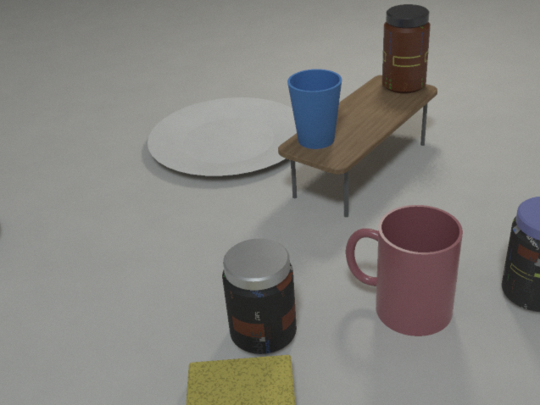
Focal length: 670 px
farther item, the cup near [315, 106] vs the mug near [413, 275]: The cup
the jar near [405, 48] range from camera: 92.8 cm
estimated depth of the point at [216, 101]: 115.5 cm
the point at [285, 58] camera range: 133.2 cm
depth reading for the point at [420, 35]: 92.0 cm
